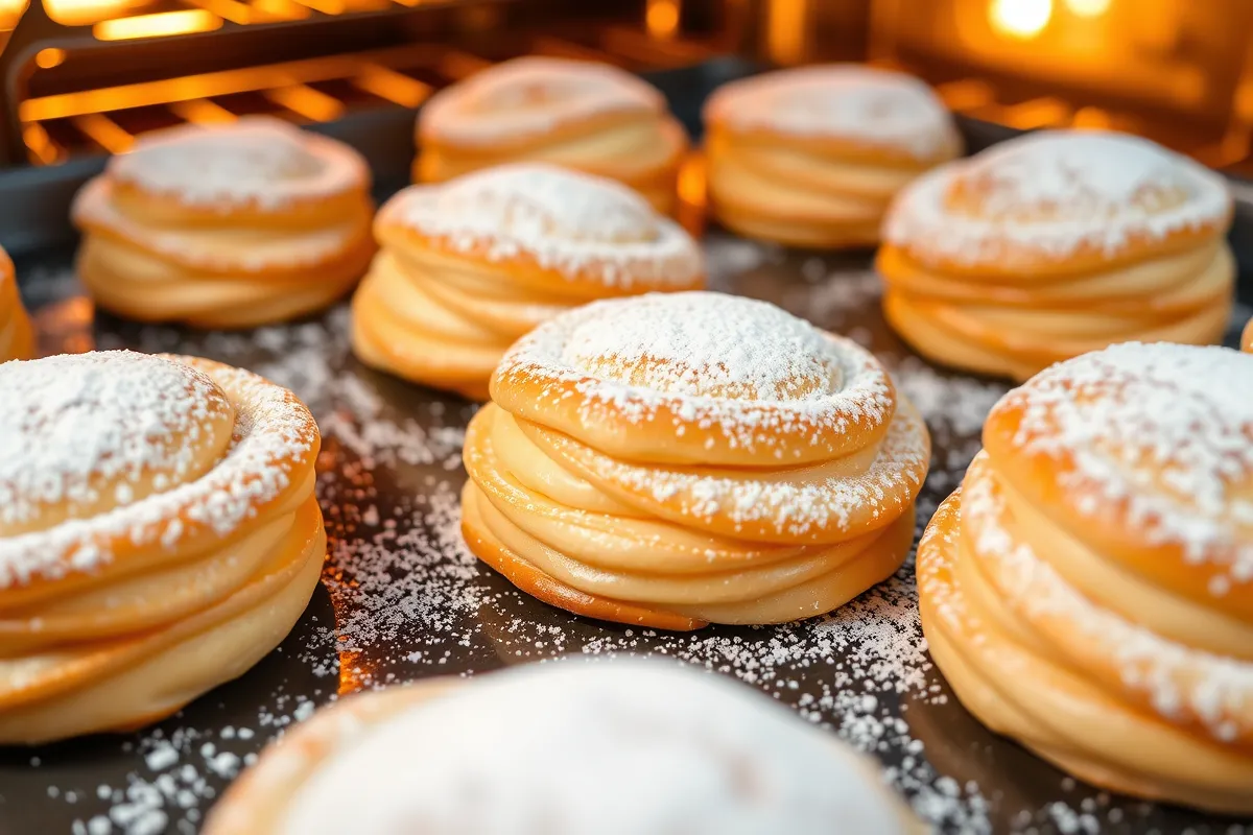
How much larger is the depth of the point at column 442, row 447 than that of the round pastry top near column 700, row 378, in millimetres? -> 61 millimeters
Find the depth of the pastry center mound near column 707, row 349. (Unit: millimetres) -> 334 millimeters
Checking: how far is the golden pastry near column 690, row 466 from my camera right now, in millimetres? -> 322 millimeters
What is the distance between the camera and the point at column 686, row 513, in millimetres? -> 316 millimeters
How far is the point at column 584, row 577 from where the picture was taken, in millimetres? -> 328 millimeters
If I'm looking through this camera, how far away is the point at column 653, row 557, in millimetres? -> 320 millimeters
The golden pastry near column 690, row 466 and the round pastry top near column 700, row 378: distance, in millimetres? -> 19 millimeters
